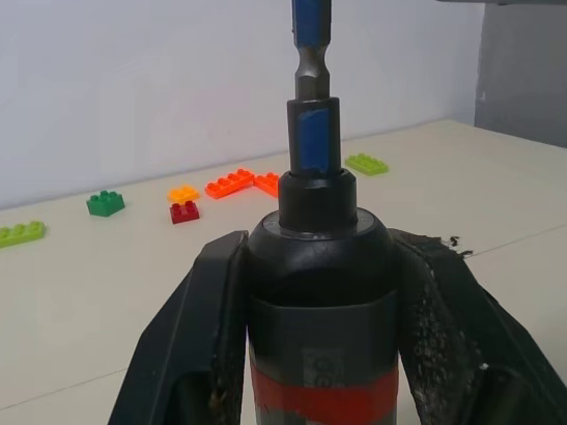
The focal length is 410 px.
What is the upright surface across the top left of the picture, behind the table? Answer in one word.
Wall

Give an estimate of the distance between pixel (463, 116) and the electric screwdriver at (322, 299). [cm] Round it. Reply in plain English.
The 3D distance between pixel (463, 116) and the electric screwdriver at (322, 299) comes to 84 centimetres.

pixel (367, 168) or pixel (341, 195) nearer to camera
Reply in plain English.
Of pixel (341, 195) and pixel (367, 168), the one nearer the lens is pixel (341, 195).

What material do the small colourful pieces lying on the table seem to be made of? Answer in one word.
Plastic

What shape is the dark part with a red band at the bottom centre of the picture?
Roughly cylindrical

Figure out whether pixel (463, 116) or the electric screwdriver at (322, 299) is nearer the camera. Reply in plain English.
Of the electric screwdriver at (322, 299) and pixel (463, 116), nearest the camera position is the electric screwdriver at (322, 299).

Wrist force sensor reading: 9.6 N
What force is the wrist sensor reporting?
9.6 N

